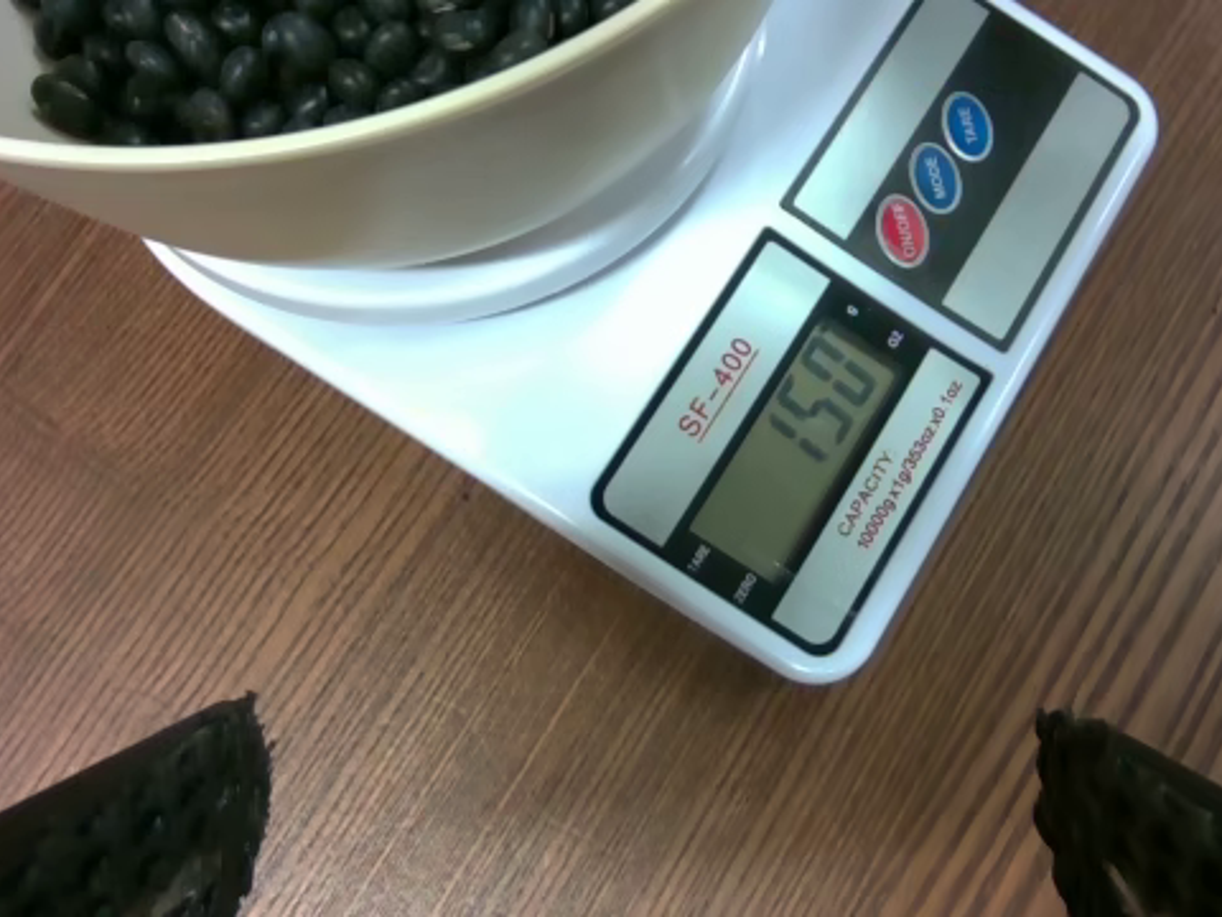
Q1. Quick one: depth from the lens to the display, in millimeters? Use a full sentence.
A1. The photo places the display at a depth of 163mm.

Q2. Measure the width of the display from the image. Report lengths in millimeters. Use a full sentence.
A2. Side to side, the width of the display is about 20mm.

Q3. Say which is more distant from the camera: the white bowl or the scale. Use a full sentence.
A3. Of the white bowl and the scale, the camera is farther from the scale.

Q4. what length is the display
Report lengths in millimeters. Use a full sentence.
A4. Physically, the display is about 51mm in length.

